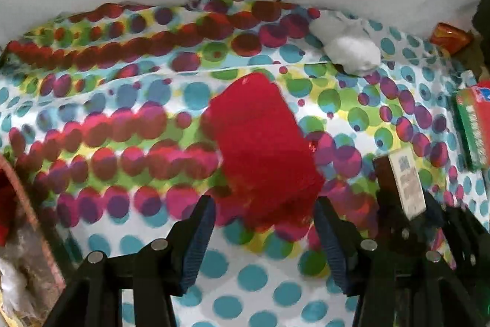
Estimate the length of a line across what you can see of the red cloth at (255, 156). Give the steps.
True size ≈ 5.8 cm
Endpoints: (222, 169), (303, 138)
Apparent size = √((303 − 222)² + (169 − 138)²) = 87 px
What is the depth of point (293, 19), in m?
0.224
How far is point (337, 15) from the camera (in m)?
0.230
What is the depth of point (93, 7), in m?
0.178
